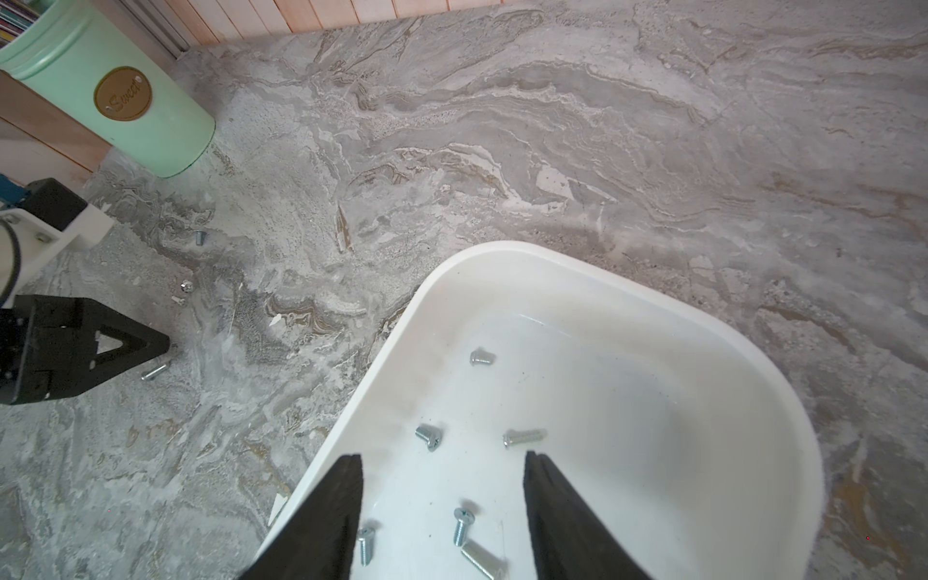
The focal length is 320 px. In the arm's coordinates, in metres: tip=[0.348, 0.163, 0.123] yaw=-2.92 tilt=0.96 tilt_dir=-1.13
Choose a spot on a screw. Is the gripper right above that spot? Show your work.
Screw: pixel (465, 518)
Spot straight below the gripper: (504, 465)
Error right in the image ≈ -0.023 m
Error up in the image ≈ -0.026 m
Image right, in the arm's axes = (cos(yaw), sin(yaw)) = (cos(-2.92), sin(-2.92)) = (-0.976, -0.220)
Image up, in the arm's axes = (-sin(yaw), cos(yaw)) = (0.220, -0.976)
Move = error right × image right + error up × image up = -0.023 × (-0.976, -0.220) + (-0.026) × (0.220, -0.976) = (0.017, 0.030) m
New position = tip + move = (0.348, 0.163) + (0.017, 0.030) = (0.365, 0.193) m
Length of the move = √(0.017² + 0.030²) = 0.034 m
Lined up (within 0.02 m)? 0.034 ≥ 0.02, so no
